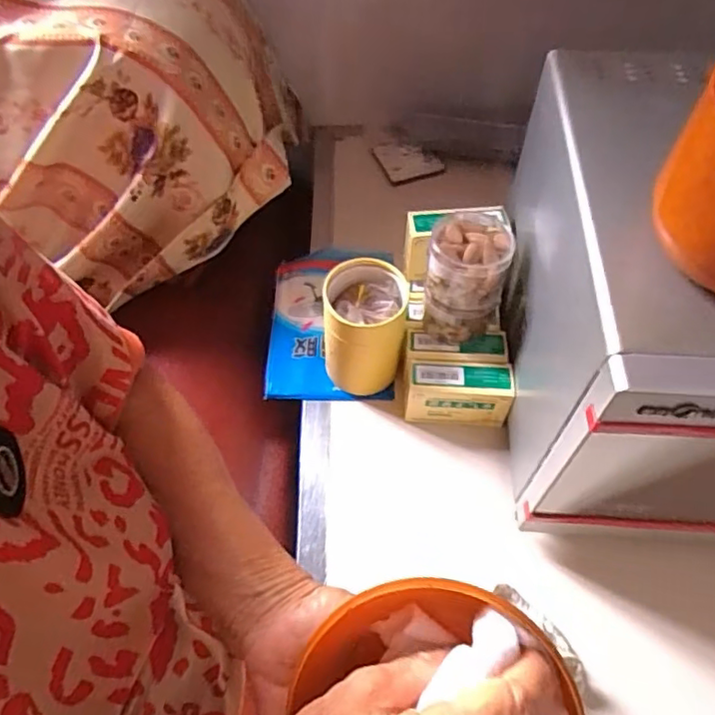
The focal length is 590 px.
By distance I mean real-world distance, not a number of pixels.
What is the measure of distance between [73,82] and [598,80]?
49.2 centimetres

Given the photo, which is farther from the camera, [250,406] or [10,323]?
[250,406]

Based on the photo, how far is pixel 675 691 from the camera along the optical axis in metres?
0.506

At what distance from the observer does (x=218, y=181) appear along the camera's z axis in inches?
26.37

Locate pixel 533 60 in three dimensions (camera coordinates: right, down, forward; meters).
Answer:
(0.363, -0.612, 1.221)

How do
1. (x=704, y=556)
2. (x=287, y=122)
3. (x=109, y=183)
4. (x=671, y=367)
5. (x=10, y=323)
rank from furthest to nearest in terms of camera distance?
(x=287, y=122)
(x=109, y=183)
(x=704, y=556)
(x=671, y=367)
(x=10, y=323)

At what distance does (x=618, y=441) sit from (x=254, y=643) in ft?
1.434

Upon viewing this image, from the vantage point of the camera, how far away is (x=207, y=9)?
2.190ft

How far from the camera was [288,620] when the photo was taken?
30.7 centimetres

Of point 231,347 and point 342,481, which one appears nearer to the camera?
point 342,481

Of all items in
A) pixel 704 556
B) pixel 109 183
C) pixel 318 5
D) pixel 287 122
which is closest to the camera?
pixel 704 556

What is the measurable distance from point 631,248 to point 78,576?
1.755 ft

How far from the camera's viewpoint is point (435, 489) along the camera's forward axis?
614mm

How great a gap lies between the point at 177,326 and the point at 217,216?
0.161m

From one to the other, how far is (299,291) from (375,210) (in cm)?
35.0

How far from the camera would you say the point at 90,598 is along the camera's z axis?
0.273m

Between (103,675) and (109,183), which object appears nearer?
(103,675)

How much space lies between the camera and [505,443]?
2.152 feet

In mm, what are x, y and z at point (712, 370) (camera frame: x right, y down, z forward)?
(202, 8, 338)

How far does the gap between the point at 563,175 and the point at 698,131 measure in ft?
0.873

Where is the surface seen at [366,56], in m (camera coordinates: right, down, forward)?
(0.021, -0.669, 1.318)

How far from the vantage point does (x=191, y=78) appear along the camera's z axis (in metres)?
0.611

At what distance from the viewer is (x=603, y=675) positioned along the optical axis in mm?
509
